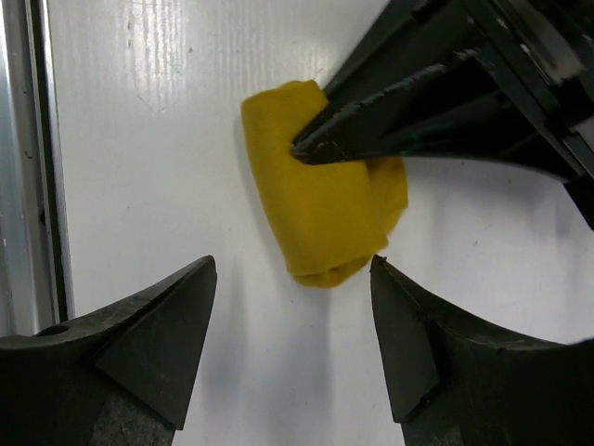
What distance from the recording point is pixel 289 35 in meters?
0.176

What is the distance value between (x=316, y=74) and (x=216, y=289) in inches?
4.73

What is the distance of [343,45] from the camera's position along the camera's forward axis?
0.593ft

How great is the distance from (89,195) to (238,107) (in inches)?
3.27

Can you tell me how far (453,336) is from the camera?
0.236 ft

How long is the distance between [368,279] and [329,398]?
7.4 centimetres

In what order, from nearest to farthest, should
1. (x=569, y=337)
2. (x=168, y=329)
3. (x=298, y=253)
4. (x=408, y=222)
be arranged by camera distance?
(x=168, y=329) < (x=298, y=253) < (x=408, y=222) < (x=569, y=337)

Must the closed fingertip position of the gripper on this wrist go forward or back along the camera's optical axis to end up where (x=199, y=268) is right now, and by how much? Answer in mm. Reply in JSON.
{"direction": "back", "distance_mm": 20}

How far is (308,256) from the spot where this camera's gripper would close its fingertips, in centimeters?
1.5

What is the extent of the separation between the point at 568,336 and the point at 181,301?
24.1 cm

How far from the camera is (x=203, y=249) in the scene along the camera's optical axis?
0.186 meters

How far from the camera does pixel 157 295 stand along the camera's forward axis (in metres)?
0.101

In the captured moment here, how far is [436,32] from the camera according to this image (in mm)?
110

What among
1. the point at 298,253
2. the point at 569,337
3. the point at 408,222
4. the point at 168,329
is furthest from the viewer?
the point at 569,337

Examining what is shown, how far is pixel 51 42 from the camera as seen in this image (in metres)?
0.162

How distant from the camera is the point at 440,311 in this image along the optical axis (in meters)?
0.090

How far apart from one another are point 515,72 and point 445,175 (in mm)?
93

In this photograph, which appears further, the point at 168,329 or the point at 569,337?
the point at 569,337

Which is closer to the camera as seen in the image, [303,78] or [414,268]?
[303,78]

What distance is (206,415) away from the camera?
0.201 metres

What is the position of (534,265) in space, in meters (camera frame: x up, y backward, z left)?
(-0.026, -0.216, -0.137)

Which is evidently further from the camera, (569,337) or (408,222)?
(569,337)

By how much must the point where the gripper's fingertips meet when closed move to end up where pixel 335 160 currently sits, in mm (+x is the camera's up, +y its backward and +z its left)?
(45, -11, -19)

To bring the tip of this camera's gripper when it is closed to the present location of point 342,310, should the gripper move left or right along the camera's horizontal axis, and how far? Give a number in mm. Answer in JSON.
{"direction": "right", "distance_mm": 27}

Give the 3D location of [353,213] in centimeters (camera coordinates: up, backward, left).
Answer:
(0.4, -16.6, -2.2)

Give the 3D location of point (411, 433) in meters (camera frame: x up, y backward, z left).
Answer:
(-0.053, -0.091, -0.027)

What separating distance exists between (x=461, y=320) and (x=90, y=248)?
17.0 cm
